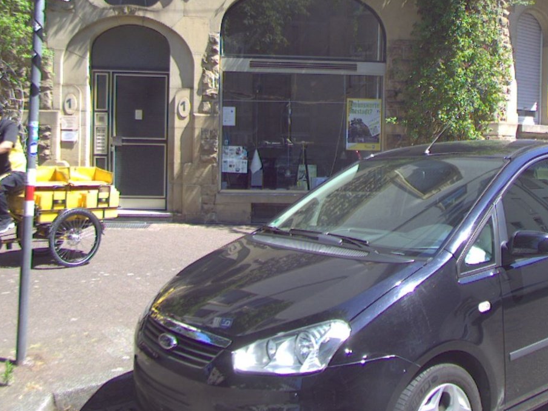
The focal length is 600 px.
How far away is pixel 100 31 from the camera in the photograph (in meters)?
9.82

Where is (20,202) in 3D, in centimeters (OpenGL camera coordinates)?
(-263, 4, -643)

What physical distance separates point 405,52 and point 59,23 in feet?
18.5

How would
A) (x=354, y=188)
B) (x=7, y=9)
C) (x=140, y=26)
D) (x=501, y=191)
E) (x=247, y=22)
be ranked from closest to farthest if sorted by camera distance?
(x=501, y=191) → (x=354, y=188) → (x=7, y=9) → (x=140, y=26) → (x=247, y=22)

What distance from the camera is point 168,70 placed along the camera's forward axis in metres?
9.93

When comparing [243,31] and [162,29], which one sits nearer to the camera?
[162,29]

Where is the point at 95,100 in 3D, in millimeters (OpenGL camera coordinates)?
(-2893, 1654, -9861)

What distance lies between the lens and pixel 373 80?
38.4 feet

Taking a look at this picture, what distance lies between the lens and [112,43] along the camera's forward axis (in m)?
9.92

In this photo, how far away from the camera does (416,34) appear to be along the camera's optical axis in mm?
9724

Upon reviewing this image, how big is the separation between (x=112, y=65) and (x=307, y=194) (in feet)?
22.5

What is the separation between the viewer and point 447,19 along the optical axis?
9.24 metres

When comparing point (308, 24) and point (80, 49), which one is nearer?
point (80, 49)

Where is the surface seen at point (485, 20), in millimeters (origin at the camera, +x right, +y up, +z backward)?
(3534, 2969, -9647)

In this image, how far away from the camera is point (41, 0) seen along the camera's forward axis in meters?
9.54

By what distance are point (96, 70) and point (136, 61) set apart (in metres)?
0.67

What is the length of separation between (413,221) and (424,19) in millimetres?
5765

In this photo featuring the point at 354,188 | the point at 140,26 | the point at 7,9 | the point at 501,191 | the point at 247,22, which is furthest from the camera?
the point at 247,22

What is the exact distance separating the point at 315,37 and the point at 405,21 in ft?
16.8

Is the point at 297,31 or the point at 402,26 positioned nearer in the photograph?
the point at 402,26

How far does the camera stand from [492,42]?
9.79m

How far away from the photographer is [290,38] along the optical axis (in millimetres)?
14579

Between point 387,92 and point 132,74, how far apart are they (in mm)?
4235
